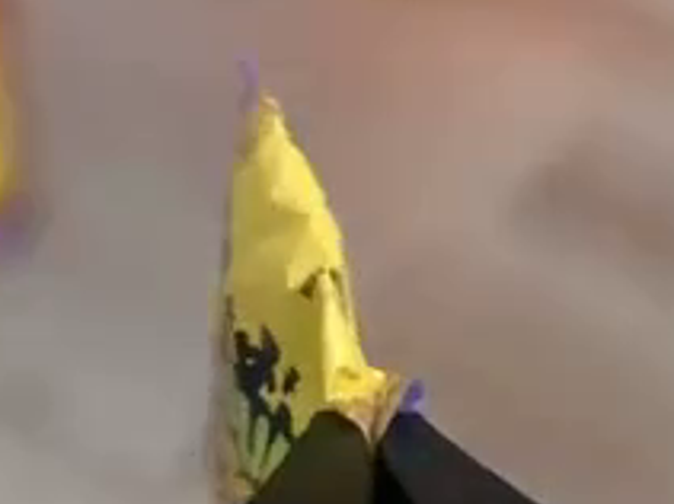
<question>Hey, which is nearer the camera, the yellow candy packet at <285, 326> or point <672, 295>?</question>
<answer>yellow candy packet at <285, 326></answer>
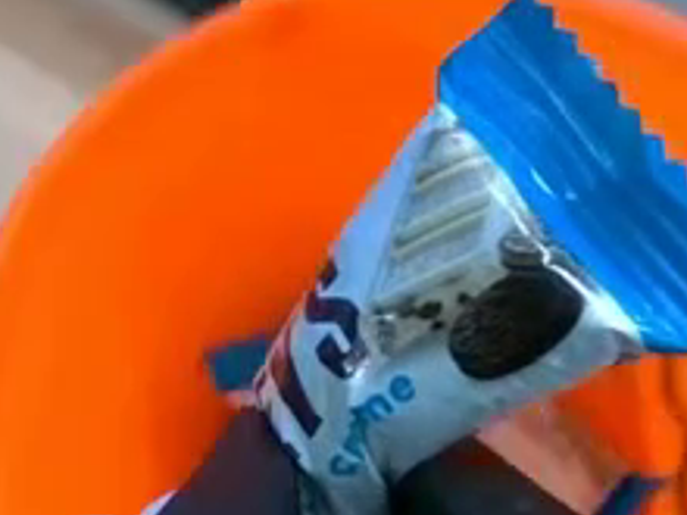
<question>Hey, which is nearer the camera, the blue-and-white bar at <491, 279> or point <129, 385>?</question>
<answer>blue-and-white bar at <491, 279></answer>
